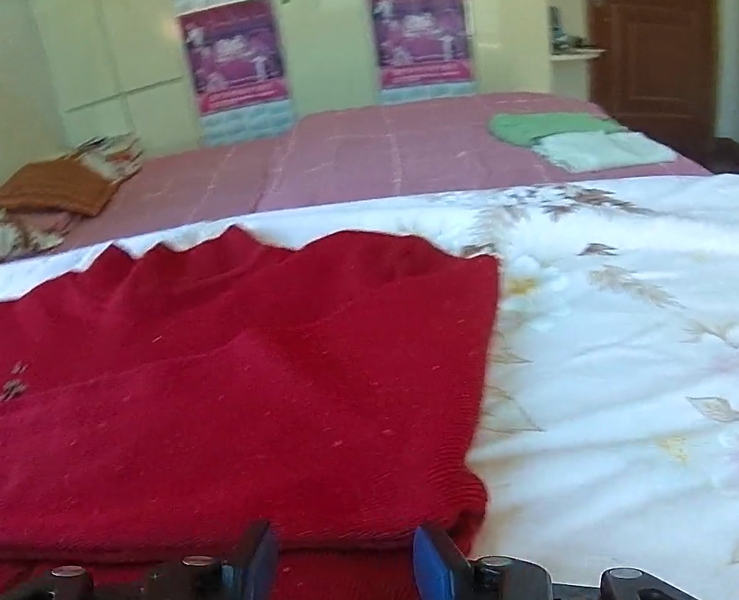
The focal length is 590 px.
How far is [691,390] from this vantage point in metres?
0.211

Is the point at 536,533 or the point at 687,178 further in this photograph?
the point at 687,178

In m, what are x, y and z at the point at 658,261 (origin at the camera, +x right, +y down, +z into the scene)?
(0.160, -0.026, 0.299)

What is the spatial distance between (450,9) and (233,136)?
1.006 m

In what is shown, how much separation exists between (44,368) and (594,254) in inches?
12.13

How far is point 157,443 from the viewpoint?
0.216 meters

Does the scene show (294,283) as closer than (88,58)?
Yes

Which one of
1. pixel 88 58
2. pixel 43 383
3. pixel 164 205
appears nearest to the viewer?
pixel 43 383

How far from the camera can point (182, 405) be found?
0.234 metres

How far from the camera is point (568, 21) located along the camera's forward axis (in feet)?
8.054

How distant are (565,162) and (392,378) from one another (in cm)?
104.3

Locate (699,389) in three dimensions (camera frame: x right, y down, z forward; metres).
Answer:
(0.135, 0.032, 0.211)

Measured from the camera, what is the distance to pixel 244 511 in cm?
18.1

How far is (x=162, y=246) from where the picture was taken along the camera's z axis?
0.363 m

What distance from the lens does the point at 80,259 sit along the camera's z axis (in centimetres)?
40.2

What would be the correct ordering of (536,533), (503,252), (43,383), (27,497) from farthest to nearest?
1. (503,252)
2. (43,383)
3. (27,497)
4. (536,533)

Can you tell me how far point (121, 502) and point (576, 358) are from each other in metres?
0.191

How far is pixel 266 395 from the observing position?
23.1cm

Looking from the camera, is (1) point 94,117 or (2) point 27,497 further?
(1) point 94,117

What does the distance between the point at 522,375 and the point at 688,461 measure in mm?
77

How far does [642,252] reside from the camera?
1.010 ft

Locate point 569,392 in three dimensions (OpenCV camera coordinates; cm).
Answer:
(7.9, 3.5, 22.0)

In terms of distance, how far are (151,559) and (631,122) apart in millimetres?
3057
